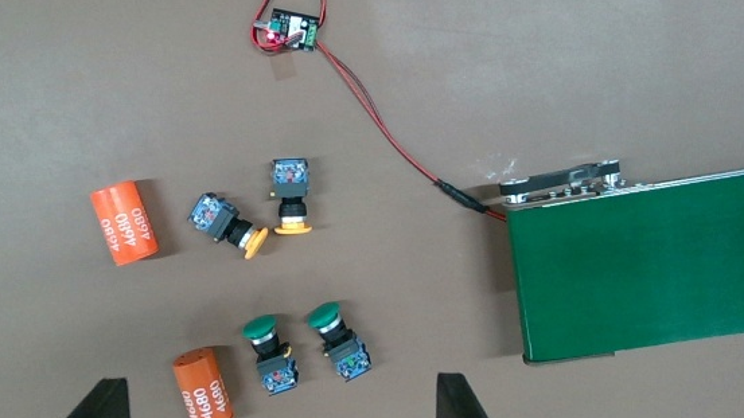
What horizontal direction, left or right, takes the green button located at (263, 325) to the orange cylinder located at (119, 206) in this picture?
left
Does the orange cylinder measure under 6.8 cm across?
Yep
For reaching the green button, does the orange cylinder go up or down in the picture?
down
